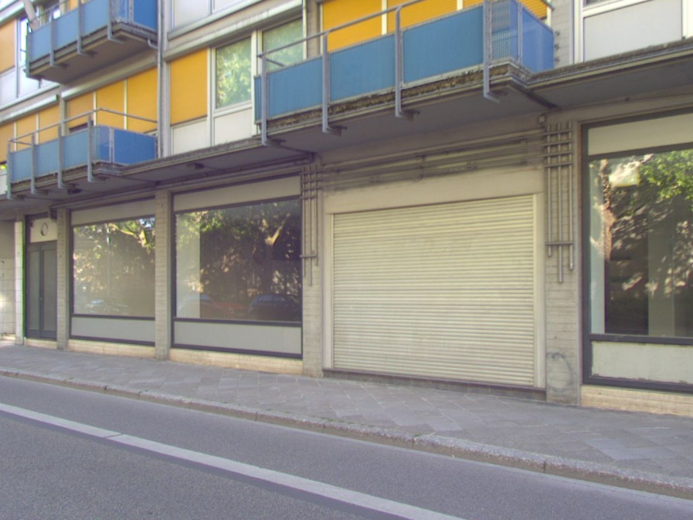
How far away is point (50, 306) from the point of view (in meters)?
15.8

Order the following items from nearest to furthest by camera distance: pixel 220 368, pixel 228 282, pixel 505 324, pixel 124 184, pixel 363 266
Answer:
1. pixel 505 324
2. pixel 363 266
3. pixel 220 368
4. pixel 124 184
5. pixel 228 282

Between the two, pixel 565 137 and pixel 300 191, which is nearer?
pixel 565 137

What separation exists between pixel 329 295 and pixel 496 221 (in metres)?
2.96

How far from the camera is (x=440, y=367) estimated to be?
9219mm

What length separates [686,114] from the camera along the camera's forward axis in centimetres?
756

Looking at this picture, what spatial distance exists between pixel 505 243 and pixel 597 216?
44.9 inches

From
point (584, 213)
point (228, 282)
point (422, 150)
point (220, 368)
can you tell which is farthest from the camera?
point (228, 282)

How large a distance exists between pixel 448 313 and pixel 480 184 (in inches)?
70.0

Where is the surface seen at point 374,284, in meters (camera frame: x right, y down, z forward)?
(0.42, 0.36, 9.92)

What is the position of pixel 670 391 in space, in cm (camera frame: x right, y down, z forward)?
(358, 143, 750)

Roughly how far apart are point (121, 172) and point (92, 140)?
77 cm

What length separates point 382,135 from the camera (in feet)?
31.0

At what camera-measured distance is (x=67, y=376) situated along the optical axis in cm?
1120

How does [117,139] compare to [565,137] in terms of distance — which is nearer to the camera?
[565,137]

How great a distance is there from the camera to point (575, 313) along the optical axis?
26.5 feet

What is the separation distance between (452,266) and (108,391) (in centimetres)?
564

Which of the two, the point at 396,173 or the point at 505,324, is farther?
the point at 396,173

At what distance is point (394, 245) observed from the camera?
384 inches

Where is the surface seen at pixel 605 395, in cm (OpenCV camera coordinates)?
(304, 156, 789)

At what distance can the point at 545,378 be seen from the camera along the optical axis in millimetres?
8325

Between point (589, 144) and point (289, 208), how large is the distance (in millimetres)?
5837

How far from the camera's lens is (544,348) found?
8.35m
